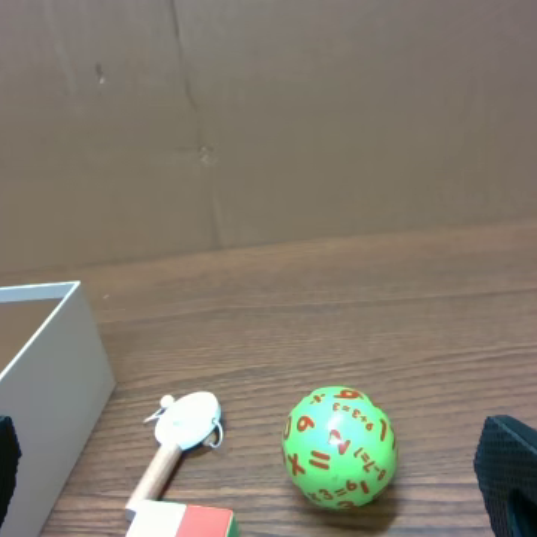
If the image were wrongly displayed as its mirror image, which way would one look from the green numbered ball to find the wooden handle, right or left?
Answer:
Right
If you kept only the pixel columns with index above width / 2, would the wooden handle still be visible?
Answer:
No
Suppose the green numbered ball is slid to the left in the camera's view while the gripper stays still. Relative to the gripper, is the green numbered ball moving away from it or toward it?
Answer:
Toward it
